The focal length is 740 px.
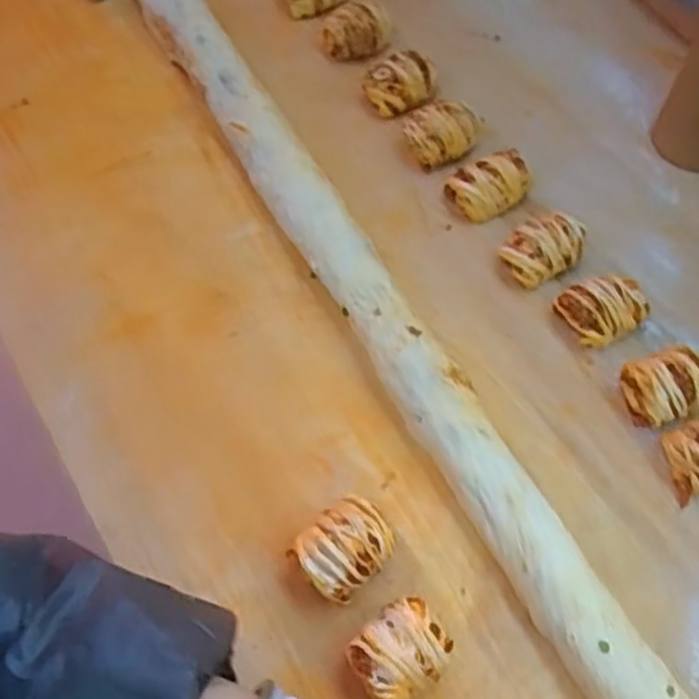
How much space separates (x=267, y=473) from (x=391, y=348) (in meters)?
0.143

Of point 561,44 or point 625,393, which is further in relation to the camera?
point 561,44

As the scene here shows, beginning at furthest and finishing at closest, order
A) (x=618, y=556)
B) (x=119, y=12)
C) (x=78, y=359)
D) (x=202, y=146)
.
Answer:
(x=119, y=12) > (x=202, y=146) > (x=78, y=359) > (x=618, y=556)

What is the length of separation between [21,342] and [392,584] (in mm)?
382

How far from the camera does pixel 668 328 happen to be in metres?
0.646

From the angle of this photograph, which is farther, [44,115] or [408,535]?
[44,115]

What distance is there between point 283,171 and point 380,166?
99 mm

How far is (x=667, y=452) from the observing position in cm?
57.0

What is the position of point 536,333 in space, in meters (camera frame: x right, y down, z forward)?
(0.166, -0.014, 0.656)

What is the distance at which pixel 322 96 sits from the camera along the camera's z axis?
0.791m

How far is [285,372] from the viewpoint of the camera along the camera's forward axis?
641mm

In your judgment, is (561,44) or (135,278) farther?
(561,44)

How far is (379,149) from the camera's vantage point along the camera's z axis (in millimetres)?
732

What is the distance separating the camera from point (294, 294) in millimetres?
679

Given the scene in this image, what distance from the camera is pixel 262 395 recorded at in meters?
0.628

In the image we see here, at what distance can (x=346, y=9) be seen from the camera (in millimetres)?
771

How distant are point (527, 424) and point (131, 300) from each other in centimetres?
37.0

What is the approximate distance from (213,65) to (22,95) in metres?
0.226

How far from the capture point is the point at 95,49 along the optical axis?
0.811 m

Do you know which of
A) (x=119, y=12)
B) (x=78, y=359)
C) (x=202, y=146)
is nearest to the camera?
(x=78, y=359)

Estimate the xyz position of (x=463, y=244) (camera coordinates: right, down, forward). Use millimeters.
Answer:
(108, -99, 697)

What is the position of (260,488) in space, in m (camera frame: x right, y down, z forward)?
(-0.071, 0.110, 0.588)

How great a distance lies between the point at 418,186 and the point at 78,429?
14.93 inches
